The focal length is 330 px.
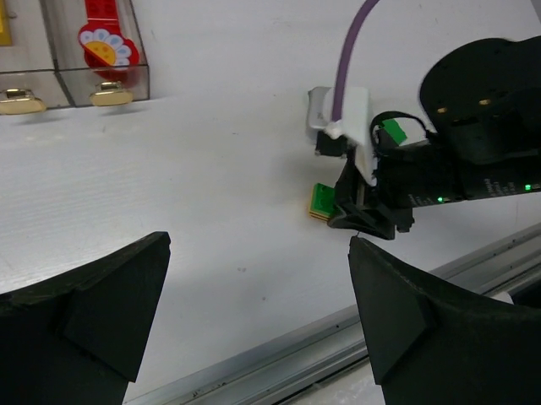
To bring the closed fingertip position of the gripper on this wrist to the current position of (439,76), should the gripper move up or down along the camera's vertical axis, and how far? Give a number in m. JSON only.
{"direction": "up", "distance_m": 0.096}

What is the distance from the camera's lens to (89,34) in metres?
0.33

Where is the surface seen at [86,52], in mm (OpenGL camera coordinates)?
(-191, 159, -342)

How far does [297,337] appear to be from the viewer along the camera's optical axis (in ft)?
1.22

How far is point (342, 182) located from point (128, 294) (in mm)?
213

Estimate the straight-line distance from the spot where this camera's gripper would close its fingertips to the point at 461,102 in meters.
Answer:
0.14

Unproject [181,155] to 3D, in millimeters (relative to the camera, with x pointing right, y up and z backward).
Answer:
(-100, 56, -372)

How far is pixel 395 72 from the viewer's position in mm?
495

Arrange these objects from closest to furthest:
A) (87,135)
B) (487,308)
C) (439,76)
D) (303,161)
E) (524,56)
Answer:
(487,308) → (524,56) → (439,76) → (87,135) → (303,161)

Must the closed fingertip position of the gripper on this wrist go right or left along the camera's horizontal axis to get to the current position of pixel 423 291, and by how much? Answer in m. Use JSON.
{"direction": "right", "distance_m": 0.044}

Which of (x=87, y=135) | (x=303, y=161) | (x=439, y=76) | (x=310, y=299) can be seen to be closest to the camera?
(x=439, y=76)

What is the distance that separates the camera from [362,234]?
0.42 m

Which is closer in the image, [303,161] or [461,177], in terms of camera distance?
[461,177]

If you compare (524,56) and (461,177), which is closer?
(524,56)

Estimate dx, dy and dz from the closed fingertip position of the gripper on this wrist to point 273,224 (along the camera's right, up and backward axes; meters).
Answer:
(0.010, -0.006, -0.240)

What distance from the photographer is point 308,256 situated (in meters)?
0.39

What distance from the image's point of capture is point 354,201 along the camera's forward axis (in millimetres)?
278

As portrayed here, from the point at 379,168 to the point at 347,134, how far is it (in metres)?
0.07

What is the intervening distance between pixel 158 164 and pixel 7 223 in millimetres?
149

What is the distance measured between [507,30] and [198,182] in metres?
0.63

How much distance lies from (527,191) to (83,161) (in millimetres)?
390

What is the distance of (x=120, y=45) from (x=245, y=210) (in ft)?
0.71

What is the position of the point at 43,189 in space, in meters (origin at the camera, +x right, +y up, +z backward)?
(-0.224, 0.016, -0.324)

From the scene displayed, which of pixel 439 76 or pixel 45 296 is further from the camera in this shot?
pixel 439 76

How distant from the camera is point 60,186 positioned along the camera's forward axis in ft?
1.08

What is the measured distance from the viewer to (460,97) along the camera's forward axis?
0.626 ft

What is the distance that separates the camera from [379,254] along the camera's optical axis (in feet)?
0.38
